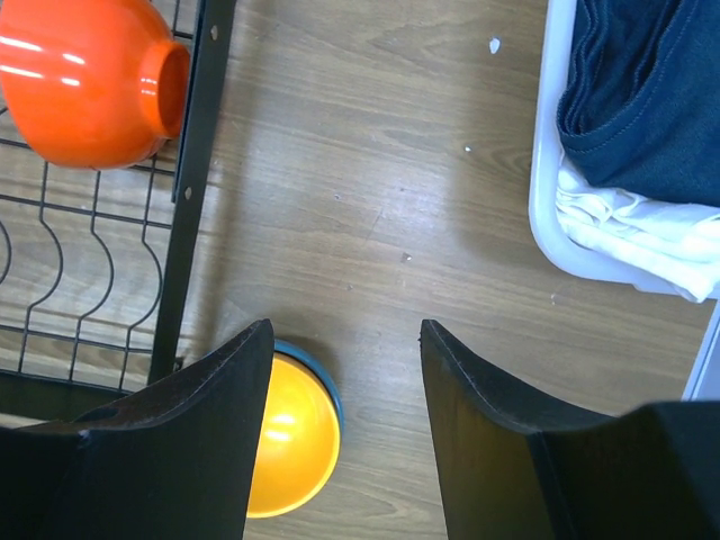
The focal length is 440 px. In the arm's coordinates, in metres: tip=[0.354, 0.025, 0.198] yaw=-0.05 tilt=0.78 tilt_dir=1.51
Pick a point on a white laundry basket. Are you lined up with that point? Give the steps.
White laundry basket: at (578, 261)
Where the gripper would land if lowered straight down: (352, 276)
Error right in the image ≈ 0.119 m
Error up in the image ≈ 0.017 m
Image right, in the arm's axes = (cos(yaw), sin(yaw)) = (cos(-0.05), sin(-0.05)) = (0.999, -0.050)
Image up, in the arm's axes = (-sin(yaw), cos(yaw)) = (0.050, 0.999)
Move = error right × image right + error up × image up = 0.119 × (0.999, -0.050) + 0.017 × (0.050, 0.999) = (0.120, 0.011) m
Goal = tip + move = (0.354, 0.025) + (0.120, 0.011) = (0.474, 0.036) m
Distance to move = √(0.120² + 0.011²) = 0.121 m
Lined up (within 0.02 m)? 0.121 ≥ 0.02, so no
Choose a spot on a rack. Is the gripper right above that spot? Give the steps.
Rack: at (98, 244)
Where the gripper would land if lowered straight down: (352, 276)
Error right in the image ≈ -0.189 m
Error up in the image ≈ 0.027 m
Image right, in the arm's axes = (cos(yaw), sin(yaw)) = (cos(-0.05), sin(-0.05)) = (0.999, -0.050)
Image up, in the arm's axes = (-sin(yaw), cos(yaw)) = (0.050, 0.999)
Move = error right × image right + error up × image up = -0.189 × (0.999, -0.050) + 0.027 × (0.050, 0.999) = (-0.187, 0.036) m
Goal = tip + move = (0.354, 0.025) + (-0.187, 0.036) = (0.167, 0.061) m
Distance to move = √((-0.187)² + 0.036²) = 0.190 m
Lined up (within 0.02 m)? 0.190 ≥ 0.02, so no
